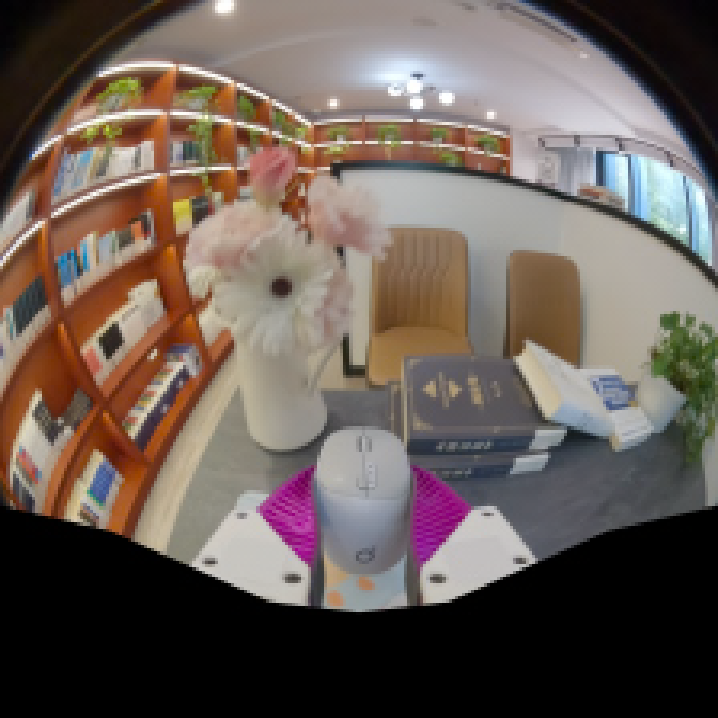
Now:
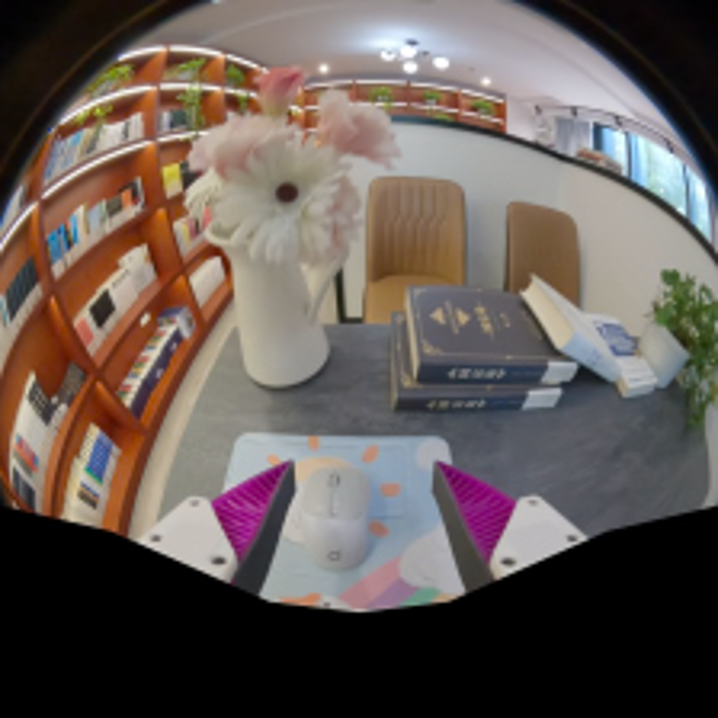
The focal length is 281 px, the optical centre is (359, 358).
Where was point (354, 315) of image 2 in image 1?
[358, 364]
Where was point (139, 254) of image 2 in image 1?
[149, 289]
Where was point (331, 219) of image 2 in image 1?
[322, 318]
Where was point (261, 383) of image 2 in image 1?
[262, 445]
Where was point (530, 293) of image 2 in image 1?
[523, 359]
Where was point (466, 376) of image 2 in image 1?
[453, 449]
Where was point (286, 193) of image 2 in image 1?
[281, 288]
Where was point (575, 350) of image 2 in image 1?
[564, 417]
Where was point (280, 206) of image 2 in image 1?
[275, 302]
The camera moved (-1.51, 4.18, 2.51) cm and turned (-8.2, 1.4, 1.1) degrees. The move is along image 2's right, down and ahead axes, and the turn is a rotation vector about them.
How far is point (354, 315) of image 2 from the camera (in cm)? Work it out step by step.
Same point in image 1: (358, 364)
Lens distortion: small
Corrected for the turn = (358, 364) rotated by (8.2, -1.4, -1.1) degrees = (351, 324)
Parallax in y = 324 − 315 = 9 px, too small to triangulate
Estimated depth ≈ 154.5 cm
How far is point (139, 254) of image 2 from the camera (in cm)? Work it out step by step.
Same point in image 1: (149, 289)
Lens distortion: too large to triangulate
Estimated depth ≈ 108.0 cm
